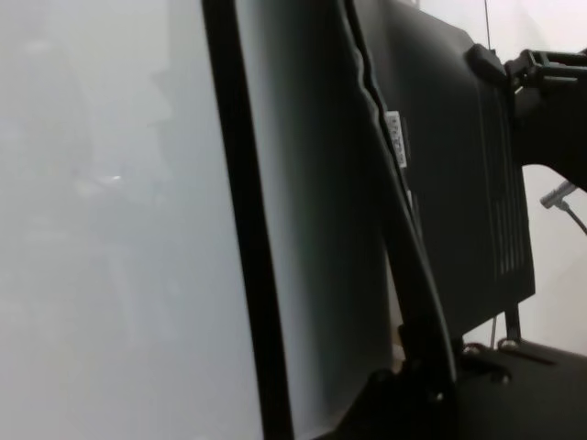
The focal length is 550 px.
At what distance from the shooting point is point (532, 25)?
151.9 cm

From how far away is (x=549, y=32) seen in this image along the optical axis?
1.542m
